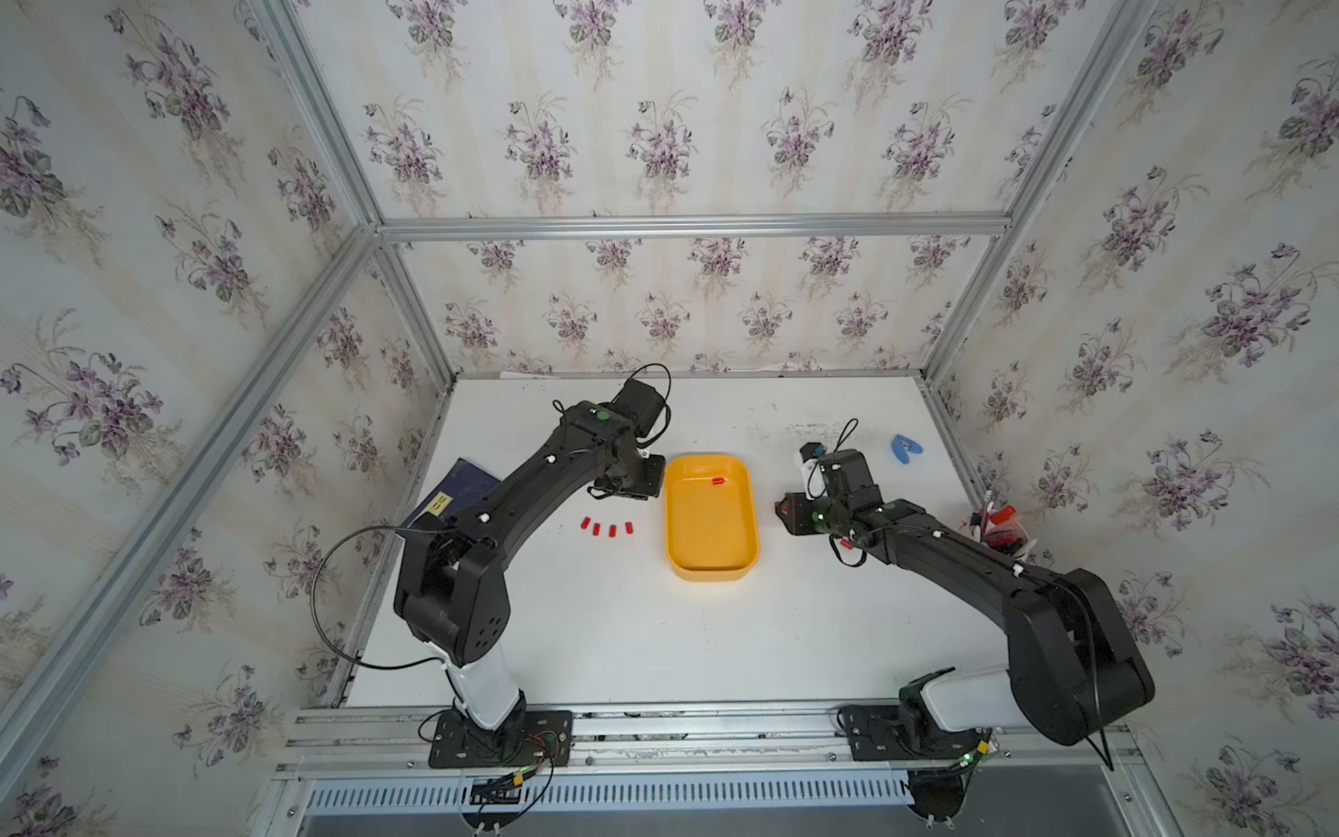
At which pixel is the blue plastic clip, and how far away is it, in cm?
(899, 443), 108.4 cm
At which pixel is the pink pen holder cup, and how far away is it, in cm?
(1004, 530), 86.1 cm
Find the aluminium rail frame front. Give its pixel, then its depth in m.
(780, 770), 0.727 m
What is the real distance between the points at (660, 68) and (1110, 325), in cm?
81.8
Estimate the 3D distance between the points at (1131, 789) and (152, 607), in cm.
126.5
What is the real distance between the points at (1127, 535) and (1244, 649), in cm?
18.4
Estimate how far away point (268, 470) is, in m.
0.734
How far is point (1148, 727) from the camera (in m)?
0.733
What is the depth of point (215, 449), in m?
0.608
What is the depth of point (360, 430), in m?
0.945
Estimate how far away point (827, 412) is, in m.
1.175
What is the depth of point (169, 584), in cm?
58.4
